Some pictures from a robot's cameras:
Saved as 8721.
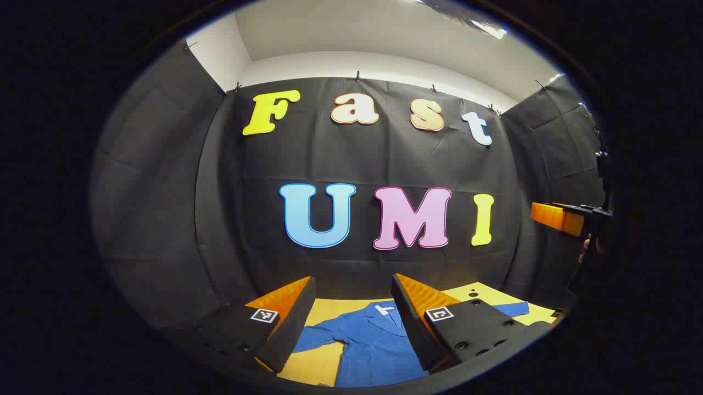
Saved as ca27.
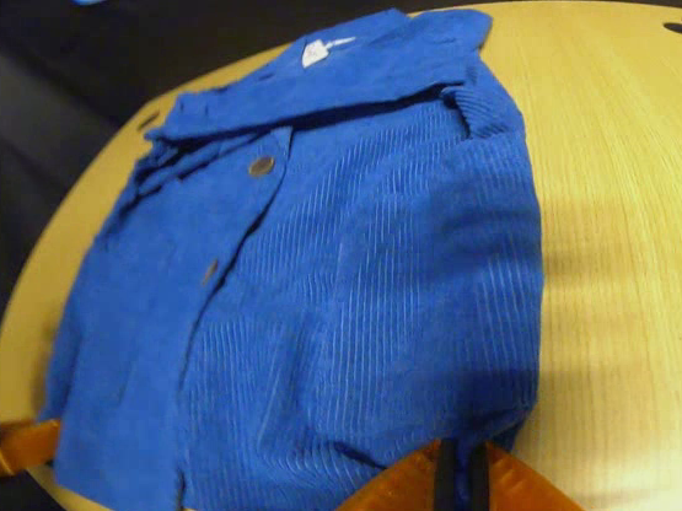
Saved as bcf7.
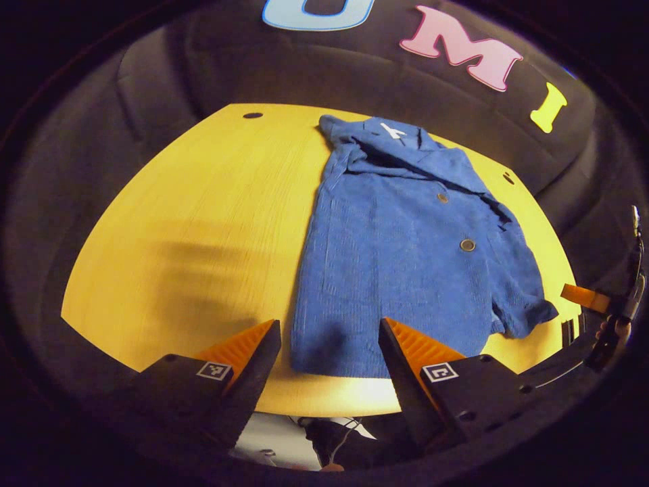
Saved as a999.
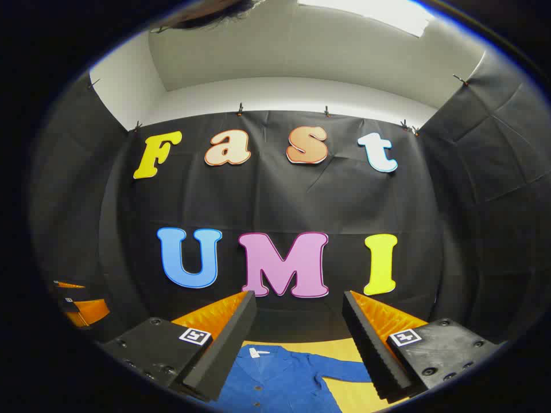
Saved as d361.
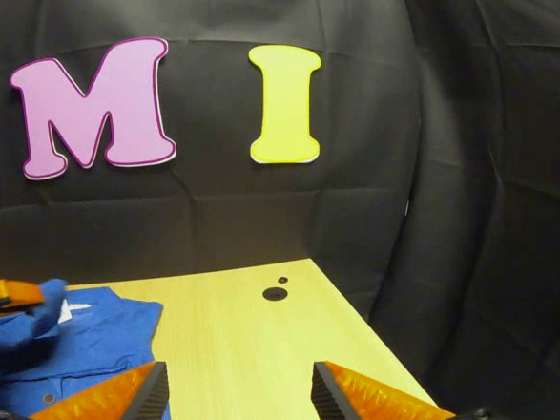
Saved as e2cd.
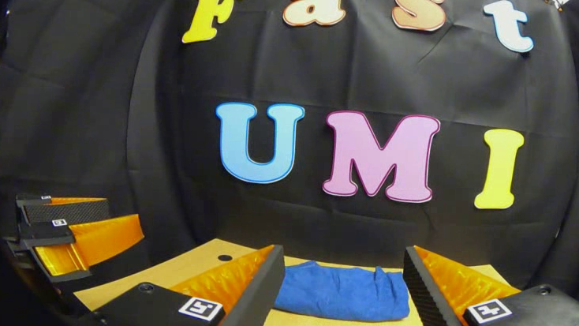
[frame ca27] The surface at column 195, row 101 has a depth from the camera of 43.5cm.
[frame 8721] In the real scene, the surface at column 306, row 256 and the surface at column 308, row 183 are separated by 38.4cm, point to point.
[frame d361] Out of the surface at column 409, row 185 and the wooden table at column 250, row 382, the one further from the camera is the surface at column 409, row 185.
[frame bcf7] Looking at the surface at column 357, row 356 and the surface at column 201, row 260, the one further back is the surface at column 201, row 260.
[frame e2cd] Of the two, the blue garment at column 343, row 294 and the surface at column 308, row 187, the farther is the surface at column 308, row 187.
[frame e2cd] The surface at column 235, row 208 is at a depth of 94.6cm.
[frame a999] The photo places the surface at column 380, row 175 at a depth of 72.5cm.
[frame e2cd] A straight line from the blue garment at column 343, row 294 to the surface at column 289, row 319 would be 19.0cm long.
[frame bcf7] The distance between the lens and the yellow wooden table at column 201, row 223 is 24.8cm.
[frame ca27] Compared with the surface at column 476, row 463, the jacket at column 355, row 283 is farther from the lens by 8.5cm.
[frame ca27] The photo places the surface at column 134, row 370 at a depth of 23.0cm.
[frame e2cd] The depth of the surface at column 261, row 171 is 85.8cm.
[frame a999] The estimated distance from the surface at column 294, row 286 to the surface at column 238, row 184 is 51.5cm.
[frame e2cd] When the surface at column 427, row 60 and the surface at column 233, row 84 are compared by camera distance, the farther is the surface at column 233, row 84.
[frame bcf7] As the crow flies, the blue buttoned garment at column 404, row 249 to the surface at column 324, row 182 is 16.0cm.
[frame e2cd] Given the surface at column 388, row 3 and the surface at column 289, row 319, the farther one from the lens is the surface at column 388, row 3.
